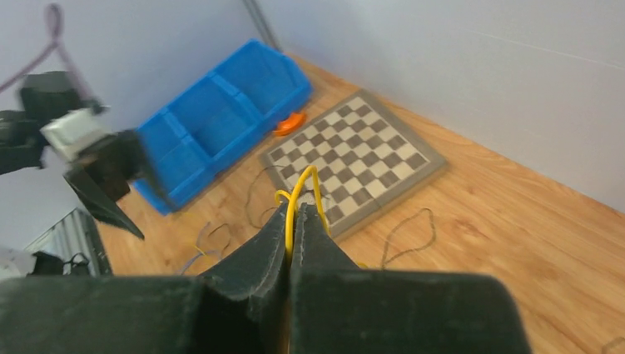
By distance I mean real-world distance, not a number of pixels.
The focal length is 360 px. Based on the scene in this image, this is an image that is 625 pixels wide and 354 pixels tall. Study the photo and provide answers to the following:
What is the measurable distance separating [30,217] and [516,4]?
113.7 cm

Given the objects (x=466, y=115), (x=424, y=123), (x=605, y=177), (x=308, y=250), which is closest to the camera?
(x=308, y=250)

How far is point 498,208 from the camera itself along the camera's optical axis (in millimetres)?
575

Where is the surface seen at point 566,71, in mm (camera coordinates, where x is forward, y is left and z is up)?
(424, -303, 126)

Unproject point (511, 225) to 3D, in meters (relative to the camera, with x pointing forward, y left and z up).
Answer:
(0.554, -0.307, -0.074)

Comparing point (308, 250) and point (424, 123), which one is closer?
point (308, 250)

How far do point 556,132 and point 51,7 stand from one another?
967 millimetres

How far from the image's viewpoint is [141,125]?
0.89m

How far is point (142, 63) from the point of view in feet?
2.92

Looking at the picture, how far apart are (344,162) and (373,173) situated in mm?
67

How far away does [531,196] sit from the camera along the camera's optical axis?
0.57 metres

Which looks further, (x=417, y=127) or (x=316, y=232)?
(x=417, y=127)

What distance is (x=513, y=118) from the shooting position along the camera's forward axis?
0.54m

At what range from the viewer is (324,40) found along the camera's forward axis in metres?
0.83

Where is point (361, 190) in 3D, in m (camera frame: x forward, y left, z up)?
(0.656, -0.090, -0.024)

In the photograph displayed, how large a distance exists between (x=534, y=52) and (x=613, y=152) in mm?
164

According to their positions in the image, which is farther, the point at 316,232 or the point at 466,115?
the point at 466,115

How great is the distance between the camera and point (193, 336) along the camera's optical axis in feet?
0.12

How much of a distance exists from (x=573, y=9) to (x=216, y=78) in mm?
736

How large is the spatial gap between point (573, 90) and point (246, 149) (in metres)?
0.63

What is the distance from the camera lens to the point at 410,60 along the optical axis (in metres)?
0.64

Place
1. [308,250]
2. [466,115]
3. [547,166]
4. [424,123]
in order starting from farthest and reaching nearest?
[424,123]
[466,115]
[547,166]
[308,250]

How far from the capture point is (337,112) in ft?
2.62
